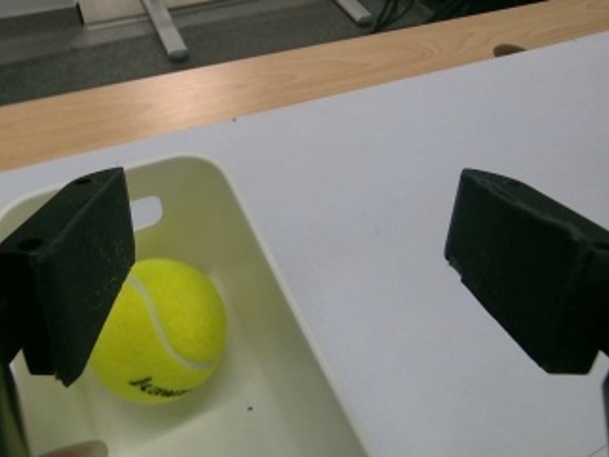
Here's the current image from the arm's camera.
(1) Where in the image can you see a ball?
Solution: (172, 334)
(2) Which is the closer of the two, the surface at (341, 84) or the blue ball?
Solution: no blue ball in this image
